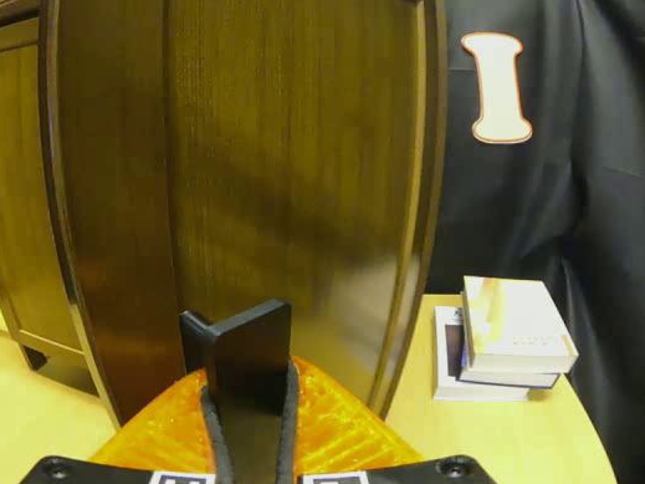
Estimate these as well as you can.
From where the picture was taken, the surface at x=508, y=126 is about 75.4 cm away.
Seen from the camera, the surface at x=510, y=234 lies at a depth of 83.2 cm.
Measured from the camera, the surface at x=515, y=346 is 45.2 cm away.
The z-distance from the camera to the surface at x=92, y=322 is 11.9 cm.
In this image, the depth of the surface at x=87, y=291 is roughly 11.5 cm.
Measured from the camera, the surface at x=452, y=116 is 76.2 cm away.
